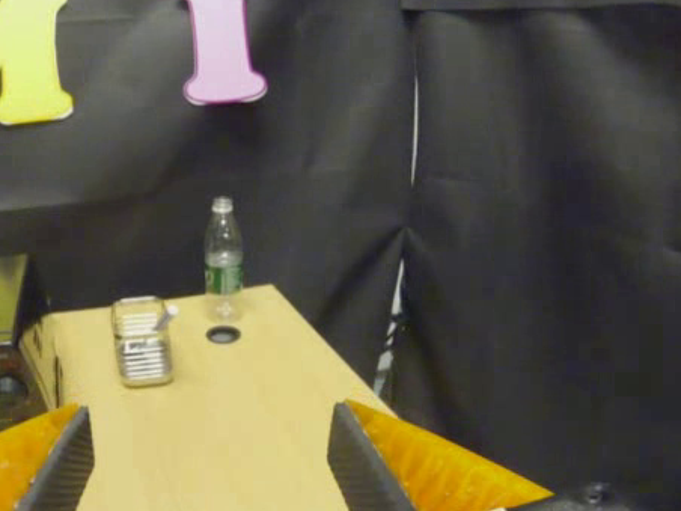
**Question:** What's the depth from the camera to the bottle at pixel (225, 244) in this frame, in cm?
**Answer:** 74.5 centimeters.

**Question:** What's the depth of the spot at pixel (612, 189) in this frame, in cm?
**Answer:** 75.4 centimeters.

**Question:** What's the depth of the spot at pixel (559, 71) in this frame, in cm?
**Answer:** 77.9 centimeters.

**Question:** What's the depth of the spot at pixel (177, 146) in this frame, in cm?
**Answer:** 86.9 centimeters.

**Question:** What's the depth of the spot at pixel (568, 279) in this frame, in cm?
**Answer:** 85.4 centimeters.

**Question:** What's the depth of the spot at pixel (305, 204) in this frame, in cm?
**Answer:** 105.5 centimeters.

